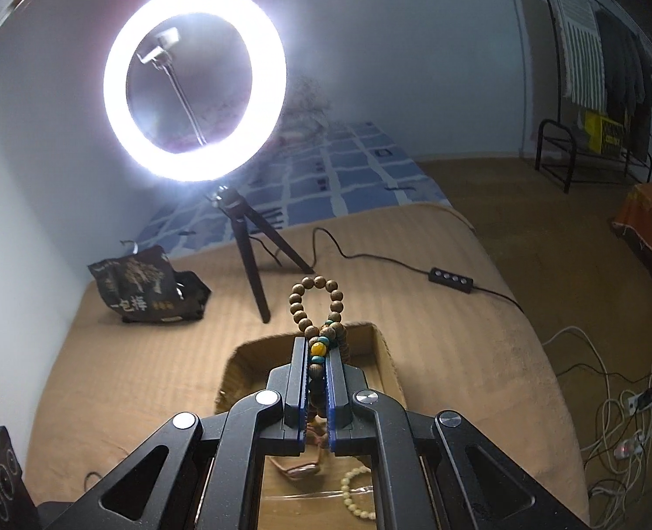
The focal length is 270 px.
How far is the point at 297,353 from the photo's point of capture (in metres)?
0.10

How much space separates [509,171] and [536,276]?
95.8cm

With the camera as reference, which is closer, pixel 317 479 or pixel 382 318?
pixel 317 479

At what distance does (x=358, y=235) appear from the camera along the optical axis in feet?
1.66

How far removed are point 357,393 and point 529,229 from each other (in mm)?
1230

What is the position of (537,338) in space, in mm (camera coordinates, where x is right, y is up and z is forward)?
(290, -97, 273)

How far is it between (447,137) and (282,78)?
160.5cm

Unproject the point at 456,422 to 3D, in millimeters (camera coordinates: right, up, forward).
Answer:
(39, -45, 62)

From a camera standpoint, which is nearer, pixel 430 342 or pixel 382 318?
pixel 430 342

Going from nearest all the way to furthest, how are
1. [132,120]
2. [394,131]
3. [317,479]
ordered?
1. [317,479]
2. [132,120]
3. [394,131]

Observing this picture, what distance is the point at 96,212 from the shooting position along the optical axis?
621mm

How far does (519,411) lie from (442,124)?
5.403 ft

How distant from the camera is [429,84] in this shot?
122.3cm

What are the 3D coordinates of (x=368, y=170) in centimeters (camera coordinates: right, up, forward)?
(13.0, 28.7, 77.9)

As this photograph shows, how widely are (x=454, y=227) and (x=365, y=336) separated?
320 millimetres

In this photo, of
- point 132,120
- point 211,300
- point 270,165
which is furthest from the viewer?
point 270,165

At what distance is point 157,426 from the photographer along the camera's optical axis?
10.51 inches

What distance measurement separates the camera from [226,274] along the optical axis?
0.49 metres

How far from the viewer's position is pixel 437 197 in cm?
58.0

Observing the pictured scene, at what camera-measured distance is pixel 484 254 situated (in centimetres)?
41.1

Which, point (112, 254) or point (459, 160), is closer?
point (112, 254)

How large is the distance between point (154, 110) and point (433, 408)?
18.94 inches

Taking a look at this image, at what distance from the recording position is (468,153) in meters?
1.50
